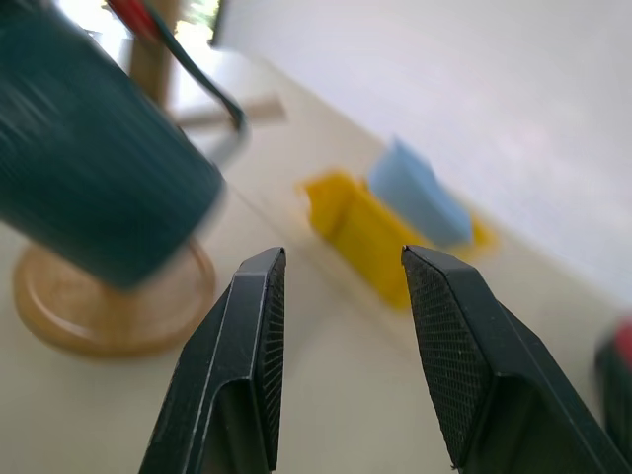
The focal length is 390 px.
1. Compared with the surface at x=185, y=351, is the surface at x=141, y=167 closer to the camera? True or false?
False.
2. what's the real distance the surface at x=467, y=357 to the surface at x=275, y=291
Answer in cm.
3.6 centimetres.
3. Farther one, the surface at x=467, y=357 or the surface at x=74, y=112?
The surface at x=74, y=112.
